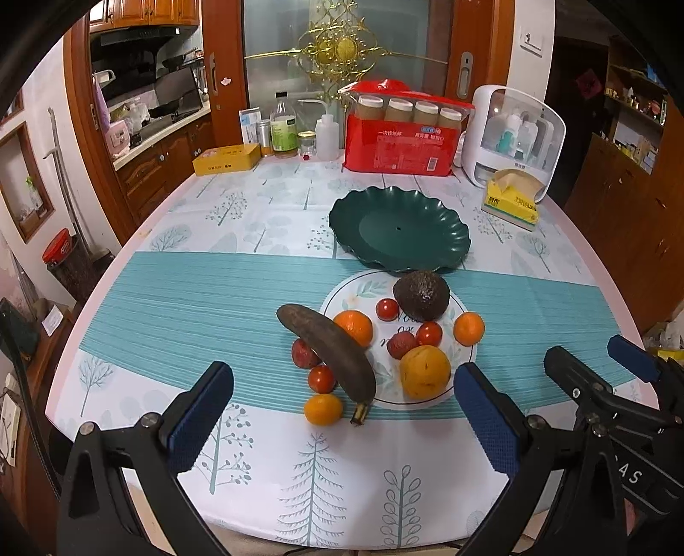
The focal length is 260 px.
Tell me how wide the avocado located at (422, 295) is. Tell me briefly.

67 mm

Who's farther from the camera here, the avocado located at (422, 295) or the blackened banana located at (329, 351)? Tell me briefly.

The avocado, I'd say.

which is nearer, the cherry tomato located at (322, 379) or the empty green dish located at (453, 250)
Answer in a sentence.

The cherry tomato is the nearer one.

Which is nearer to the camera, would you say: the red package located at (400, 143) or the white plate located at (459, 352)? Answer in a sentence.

It looks like the white plate is nearer.

